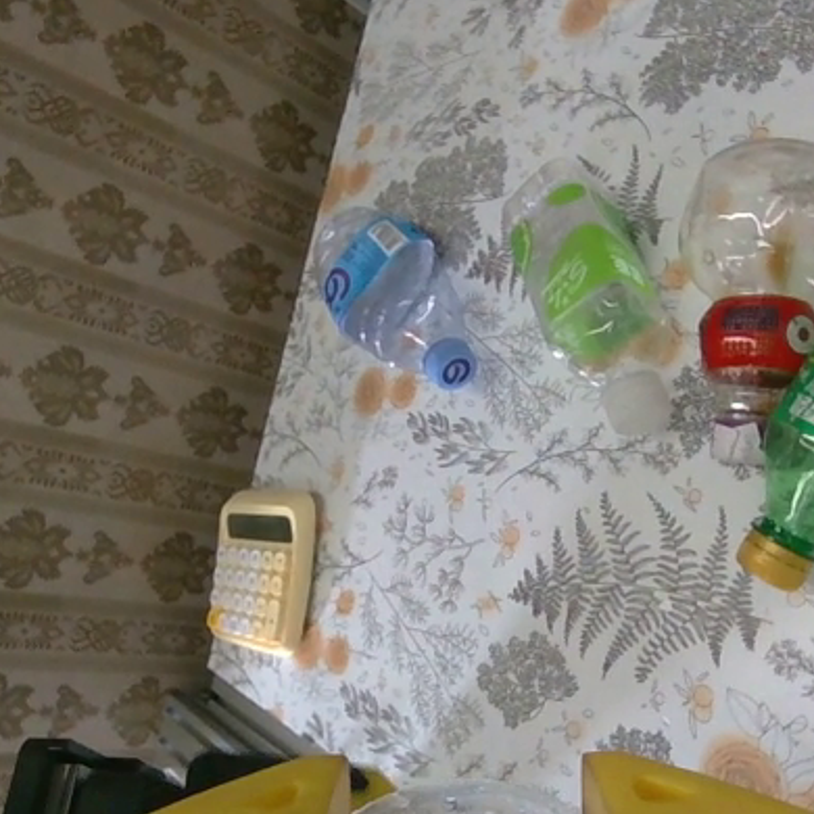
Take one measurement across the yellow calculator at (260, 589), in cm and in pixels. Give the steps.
Real size ≈ 12.9 cm
Endpoints: (253, 650), (273, 490)
Apparent size = sqrt((273 - 253)^2 + (650 - 490)^2) = 161 px
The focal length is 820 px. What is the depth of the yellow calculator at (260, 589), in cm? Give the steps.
Distance = focal length * real size / apparent size = 820 * 12.9 / 161 = 65.7 cm
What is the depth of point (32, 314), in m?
0.66
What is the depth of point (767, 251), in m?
0.37
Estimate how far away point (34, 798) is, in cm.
17.1
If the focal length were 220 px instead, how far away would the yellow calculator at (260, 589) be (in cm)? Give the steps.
Distance = focal length * real size / apparent size = 220 * 12.9 / 161 = 17.6 cm
